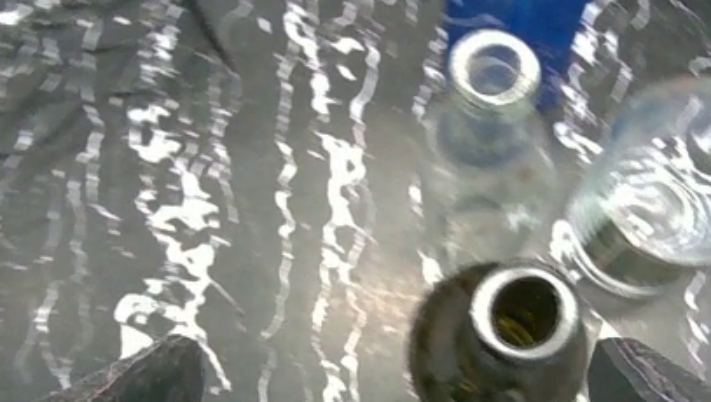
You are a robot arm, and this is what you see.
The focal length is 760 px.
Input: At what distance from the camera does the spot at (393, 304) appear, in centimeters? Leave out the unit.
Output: 49.2
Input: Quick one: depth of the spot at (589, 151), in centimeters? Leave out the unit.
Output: 50.5
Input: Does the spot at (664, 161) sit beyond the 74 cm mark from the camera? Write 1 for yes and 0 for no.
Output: 0
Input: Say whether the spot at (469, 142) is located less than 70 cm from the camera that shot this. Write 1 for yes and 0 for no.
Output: 1
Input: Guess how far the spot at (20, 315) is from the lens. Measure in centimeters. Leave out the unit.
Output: 51.8
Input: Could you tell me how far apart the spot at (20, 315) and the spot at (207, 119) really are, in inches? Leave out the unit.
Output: 7.0
